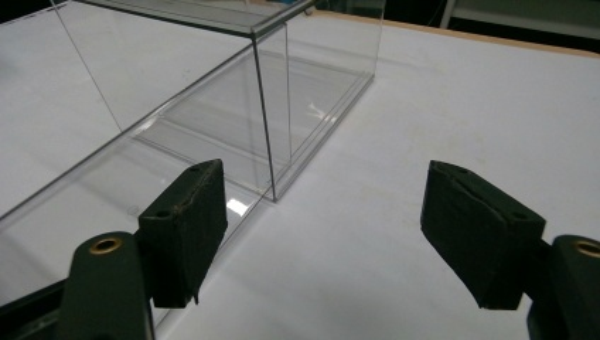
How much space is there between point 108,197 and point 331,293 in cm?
16.6

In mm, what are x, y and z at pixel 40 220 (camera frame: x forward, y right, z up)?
(203, -172, -34)

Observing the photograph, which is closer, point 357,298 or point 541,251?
point 541,251

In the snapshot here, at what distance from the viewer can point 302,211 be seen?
0.660 ft

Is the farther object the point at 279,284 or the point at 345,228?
the point at 345,228

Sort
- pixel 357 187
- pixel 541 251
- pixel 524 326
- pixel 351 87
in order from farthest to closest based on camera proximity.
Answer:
pixel 351 87
pixel 357 187
pixel 524 326
pixel 541 251

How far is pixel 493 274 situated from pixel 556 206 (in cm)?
17.9

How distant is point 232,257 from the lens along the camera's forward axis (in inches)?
7.04

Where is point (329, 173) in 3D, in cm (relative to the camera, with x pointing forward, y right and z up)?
(22.4, 2.1, -0.3)

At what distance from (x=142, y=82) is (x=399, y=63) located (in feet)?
0.858

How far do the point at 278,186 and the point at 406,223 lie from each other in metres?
0.088

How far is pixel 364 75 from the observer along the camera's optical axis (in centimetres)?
28.5

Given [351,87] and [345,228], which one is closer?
[345,228]

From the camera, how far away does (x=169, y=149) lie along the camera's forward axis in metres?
0.247

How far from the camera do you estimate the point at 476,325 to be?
0.493ft

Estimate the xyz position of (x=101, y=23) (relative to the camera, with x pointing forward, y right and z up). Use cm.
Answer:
(18.6, -12.1, 8.9)

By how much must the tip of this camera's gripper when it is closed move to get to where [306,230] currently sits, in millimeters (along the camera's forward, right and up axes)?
(78, -5, -31)

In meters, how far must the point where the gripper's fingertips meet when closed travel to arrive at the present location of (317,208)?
0.092

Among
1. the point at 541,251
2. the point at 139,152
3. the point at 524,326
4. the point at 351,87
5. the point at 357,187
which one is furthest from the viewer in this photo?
the point at 351,87

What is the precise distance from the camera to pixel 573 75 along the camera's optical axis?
0.313 metres

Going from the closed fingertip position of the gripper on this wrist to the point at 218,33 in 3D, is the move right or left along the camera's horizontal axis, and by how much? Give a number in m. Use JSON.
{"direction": "left", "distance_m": 0.045}

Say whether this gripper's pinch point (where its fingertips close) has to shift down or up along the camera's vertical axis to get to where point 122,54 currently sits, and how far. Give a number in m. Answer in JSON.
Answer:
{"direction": "up", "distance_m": 0.083}

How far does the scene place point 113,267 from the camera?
0.058 metres

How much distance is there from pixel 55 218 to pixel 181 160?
8.8 centimetres

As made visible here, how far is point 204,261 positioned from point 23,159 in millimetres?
259

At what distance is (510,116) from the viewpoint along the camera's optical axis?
0.879 ft

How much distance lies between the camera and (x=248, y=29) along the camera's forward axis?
0.418 feet
